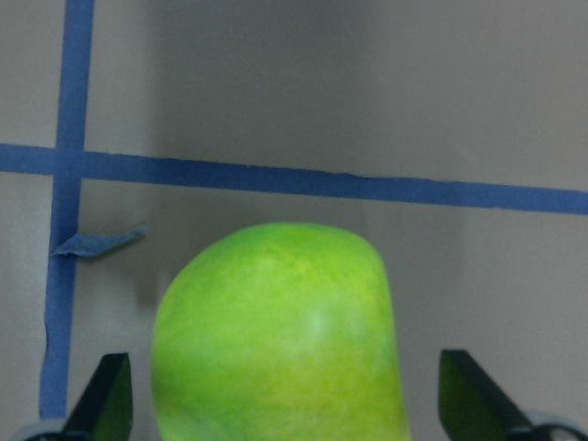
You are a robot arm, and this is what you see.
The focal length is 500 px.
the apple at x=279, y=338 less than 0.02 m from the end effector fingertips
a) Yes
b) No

b

